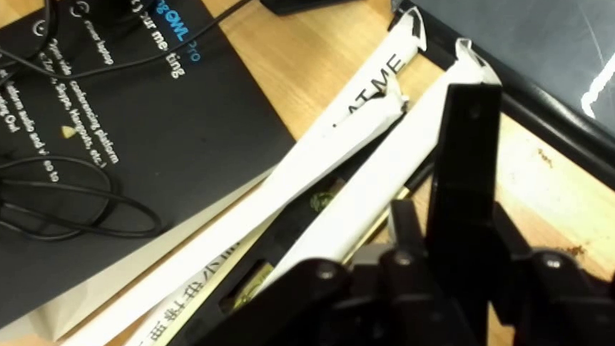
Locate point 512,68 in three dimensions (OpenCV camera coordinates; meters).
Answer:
(0.089, -0.046, 0.221)

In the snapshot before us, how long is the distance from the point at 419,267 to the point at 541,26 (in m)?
0.152

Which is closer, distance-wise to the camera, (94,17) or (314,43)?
(314,43)

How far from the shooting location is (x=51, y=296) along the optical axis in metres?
0.244

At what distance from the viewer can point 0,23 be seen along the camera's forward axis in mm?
341

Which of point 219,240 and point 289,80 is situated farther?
point 289,80

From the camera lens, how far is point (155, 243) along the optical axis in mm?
256

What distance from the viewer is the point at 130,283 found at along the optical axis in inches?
10.44

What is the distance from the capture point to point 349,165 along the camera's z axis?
226 millimetres

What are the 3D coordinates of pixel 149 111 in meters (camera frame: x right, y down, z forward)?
(-0.079, -0.031, 0.272)

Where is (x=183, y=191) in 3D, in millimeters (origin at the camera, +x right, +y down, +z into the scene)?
(-58, 9, 255)

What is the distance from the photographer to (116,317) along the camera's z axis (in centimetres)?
25.2

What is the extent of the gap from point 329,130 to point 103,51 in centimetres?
13.0

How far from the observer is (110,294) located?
0.883 ft

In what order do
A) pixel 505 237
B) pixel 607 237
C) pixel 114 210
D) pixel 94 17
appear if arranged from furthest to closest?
pixel 94 17, pixel 114 210, pixel 607 237, pixel 505 237

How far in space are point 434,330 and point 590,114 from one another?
0.159 metres

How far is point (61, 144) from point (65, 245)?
52 millimetres

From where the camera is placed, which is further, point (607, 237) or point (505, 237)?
point (607, 237)

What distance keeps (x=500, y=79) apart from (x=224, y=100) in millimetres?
135

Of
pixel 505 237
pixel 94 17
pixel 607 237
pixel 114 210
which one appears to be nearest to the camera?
pixel 505 237

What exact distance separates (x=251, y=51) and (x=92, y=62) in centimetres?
8.3

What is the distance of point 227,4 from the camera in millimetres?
283

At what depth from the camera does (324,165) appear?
0.707 ft
